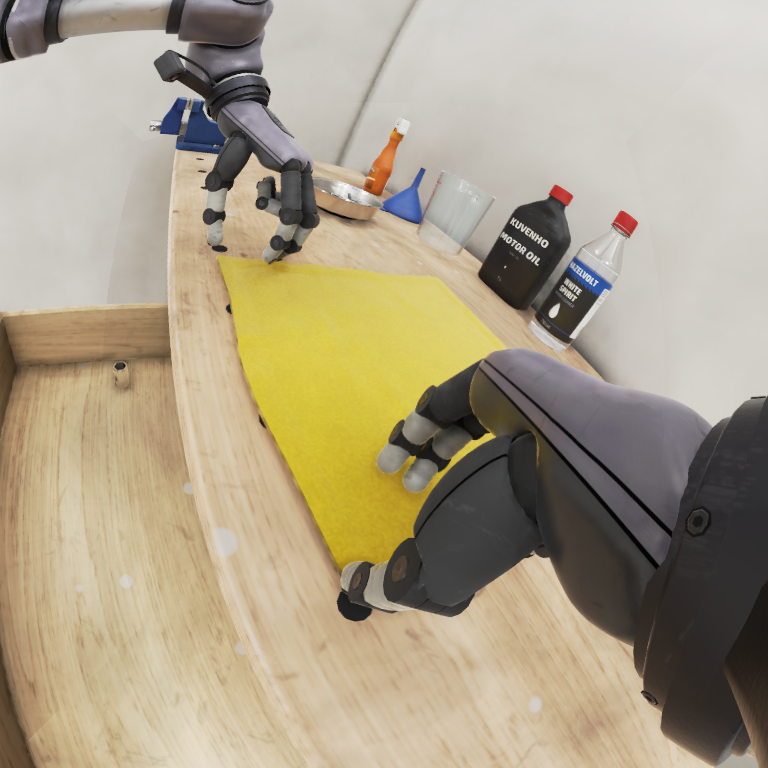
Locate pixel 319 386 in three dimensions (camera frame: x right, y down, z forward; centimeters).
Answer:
(-4.5, 0.2, 25.0)

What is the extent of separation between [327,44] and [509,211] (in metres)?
0.925

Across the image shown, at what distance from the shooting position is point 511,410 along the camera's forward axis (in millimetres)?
87

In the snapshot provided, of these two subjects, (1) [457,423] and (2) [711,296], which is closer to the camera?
(1) [457,423]

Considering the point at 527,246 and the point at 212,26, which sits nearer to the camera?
the point at 212,26

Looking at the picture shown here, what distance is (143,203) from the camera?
0.953 m

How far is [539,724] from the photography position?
0.398 ft

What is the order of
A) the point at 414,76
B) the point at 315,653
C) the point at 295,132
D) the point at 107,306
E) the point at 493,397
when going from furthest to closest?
the point at 295,132, the point at 414,76, the point at 107,306, the point at 315,653, the point at 493,397

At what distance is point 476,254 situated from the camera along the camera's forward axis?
0.769 metres

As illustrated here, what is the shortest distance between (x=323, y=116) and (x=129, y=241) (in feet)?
2.788

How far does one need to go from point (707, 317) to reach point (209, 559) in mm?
726

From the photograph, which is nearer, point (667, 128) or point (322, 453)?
point (322, 453)

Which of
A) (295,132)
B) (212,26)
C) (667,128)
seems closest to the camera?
(212,26)

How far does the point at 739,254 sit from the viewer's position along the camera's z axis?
33.1 cm

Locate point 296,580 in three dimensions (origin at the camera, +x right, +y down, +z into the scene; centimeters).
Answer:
(-4.2, 9.4, 15.0)

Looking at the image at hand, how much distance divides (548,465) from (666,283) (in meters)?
0.608

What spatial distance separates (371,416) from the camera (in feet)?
0.817

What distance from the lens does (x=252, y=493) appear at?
175mm

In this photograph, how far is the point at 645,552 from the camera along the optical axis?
0.037 metres

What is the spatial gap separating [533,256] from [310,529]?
540 millimetres

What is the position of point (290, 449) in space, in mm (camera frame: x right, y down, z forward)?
(-54, 38, 200)

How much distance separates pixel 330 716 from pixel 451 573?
10.8 centimetres

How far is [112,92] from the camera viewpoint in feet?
1.999
